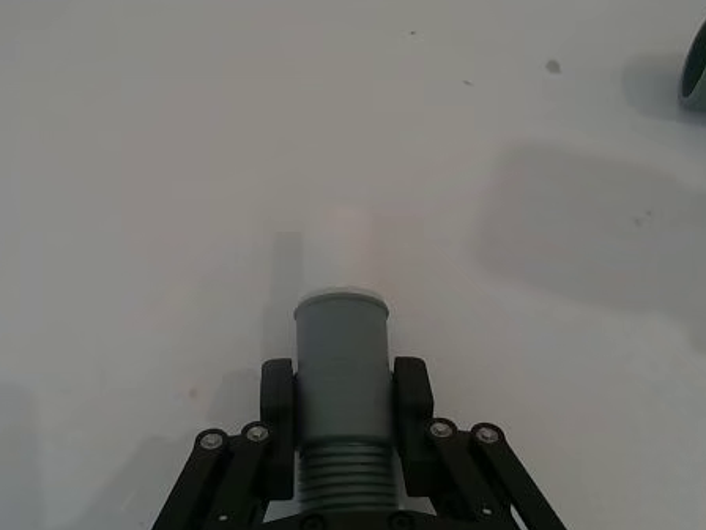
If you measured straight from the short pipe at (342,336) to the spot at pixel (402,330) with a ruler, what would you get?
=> ~26 millimetres.
